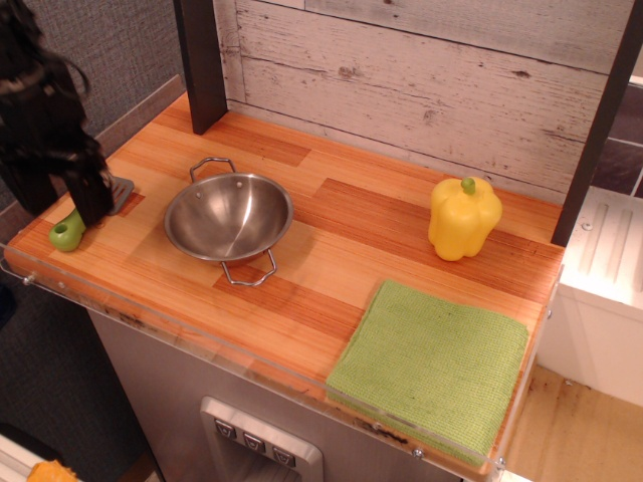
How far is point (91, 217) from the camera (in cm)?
42.8
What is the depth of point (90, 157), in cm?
40.3
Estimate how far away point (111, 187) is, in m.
0.435
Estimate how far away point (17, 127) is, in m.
0.400
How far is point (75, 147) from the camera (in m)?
0.400
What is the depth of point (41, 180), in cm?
46.0
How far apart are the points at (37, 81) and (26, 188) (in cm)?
9.6
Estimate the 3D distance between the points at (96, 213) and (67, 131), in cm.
6.0
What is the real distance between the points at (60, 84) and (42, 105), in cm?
2.1
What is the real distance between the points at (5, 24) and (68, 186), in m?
0.106
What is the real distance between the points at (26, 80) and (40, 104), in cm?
2.2
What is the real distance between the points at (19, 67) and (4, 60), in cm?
0.9
